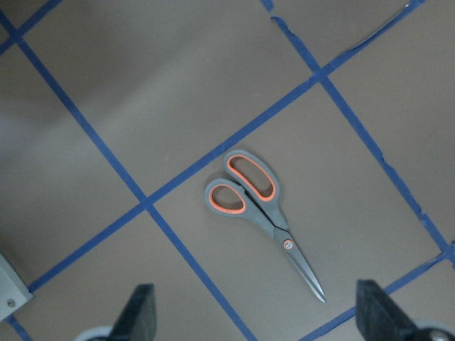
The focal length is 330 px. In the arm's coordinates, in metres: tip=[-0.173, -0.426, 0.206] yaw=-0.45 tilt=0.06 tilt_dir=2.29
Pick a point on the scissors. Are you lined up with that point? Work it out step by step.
Scissors: at (256, 206)
Spot straight below the gripper: (252, 209)
Error right in the picture ≈ 0.004 m
Error up in the picture ≈ 0.003 m
Picture right, in the arm's axes = (cos(yaw), sin(yaw)) = (cos(-0.45), sin(-0.45)) = (0.900, -0.435)
Picture up, in the arm's axes = (-sin(yaw), cos(yaw)) = (0.435, 0.900)
Move = error right * picture right + error up * picture up = 0.004 * (0.900, -0.435) + 0.003 * (0.435, 0.900) = (0.005, 0.001) m
Target = tip + move = (-0.173, -0.426) + (0.005, 0.001) = (-0.168, -0.425) m
Distance to move = sqrt(0.005^2 + 0.001^2) = 0.005 m
Lined up (within 0.02 m)? 0.005 < 0.02, so yes
